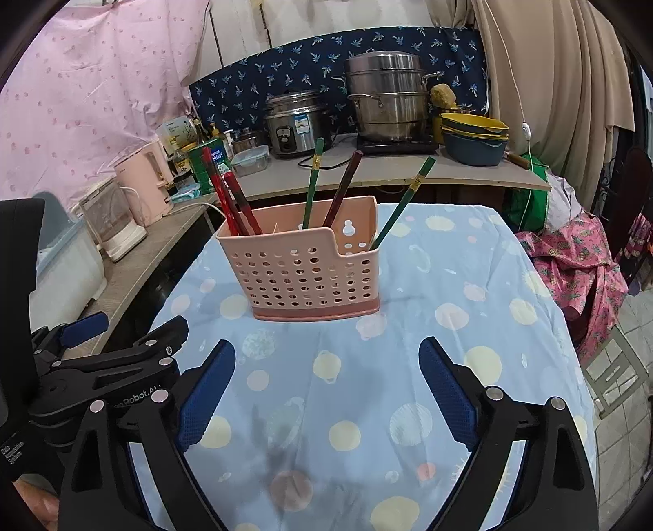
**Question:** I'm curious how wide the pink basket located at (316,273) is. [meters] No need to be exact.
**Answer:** Somewhere near 0.18 meters.

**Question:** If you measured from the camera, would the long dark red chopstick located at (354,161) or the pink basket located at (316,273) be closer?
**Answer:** That's the long dark red chopstick.

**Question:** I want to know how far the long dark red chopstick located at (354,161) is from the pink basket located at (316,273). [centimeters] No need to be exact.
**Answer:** Straight line: 14 centimeters.

